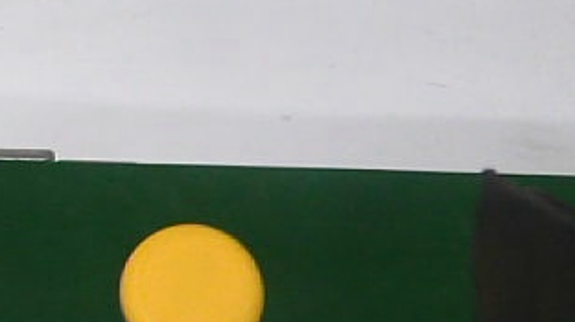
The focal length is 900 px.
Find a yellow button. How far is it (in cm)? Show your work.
Position in the image: (190, 286)
Endpoints: (120, 294), (262, 294)
Size in pixels = 262 - 120 = 142 px
Real size ≈ 4.0 cm
Depth = focal length × real size / size in pixels = 900 × 4.0 / 142 = 25.4 cm
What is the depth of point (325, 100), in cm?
45.8
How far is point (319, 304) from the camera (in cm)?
31.9
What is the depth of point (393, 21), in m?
0.494
